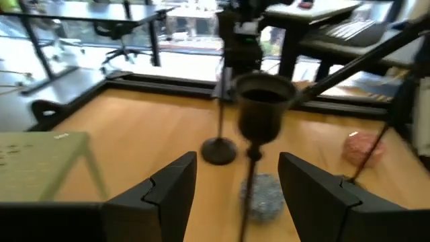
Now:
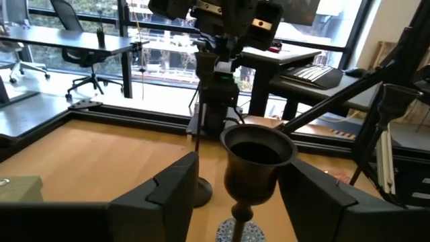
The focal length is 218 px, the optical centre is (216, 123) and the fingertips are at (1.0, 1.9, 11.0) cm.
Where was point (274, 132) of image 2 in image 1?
[278, 79]
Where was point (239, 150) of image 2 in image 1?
[249, 97]
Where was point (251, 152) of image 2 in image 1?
[260, 96]
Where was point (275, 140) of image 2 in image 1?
[281, 86]
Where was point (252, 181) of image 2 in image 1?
[260, 119]
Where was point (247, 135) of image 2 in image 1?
[257, 83]
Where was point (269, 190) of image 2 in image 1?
[275, 130]
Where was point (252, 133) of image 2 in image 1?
[261, 82]
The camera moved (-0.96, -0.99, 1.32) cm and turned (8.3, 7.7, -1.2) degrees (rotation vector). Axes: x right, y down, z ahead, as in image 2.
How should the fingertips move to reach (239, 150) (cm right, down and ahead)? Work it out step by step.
Match in image 1: (249, 97)
Lens distortion: small
Corrected for the turn = (249, 97) rotated by (-8.3, -7.7, 1.2) degrees = (219, 129)
Parallax in y = 129 - 150 = -21 px
Pixels from centre = 129 - 123 = 6 px
Depth = (focal length * move down - pixels from centre * move ahead) / parallax = (218 * (-0.99) - 6 * 1.32) / (-21) = (-215.82 - 7.92) / (-21) = -223.74 / (-21) = 10.7 cm
Right of the camera = (x - centre x) * depth / focal length = (239 - 216) * 10.7 / 218 = 1.1 cm
Down from the camera = (y - centre y) * depth / focal length = (150 - 123) * 10.7 / 218 = 1.3 cm
Offset = (right, down, depth) - fingertips = (1.1, 1.3, 10.7) - (1.0, 1.9, 11.0) = (0.1, -0.6, -0.3) cm
Would the fingertips close on that exact spot? yes
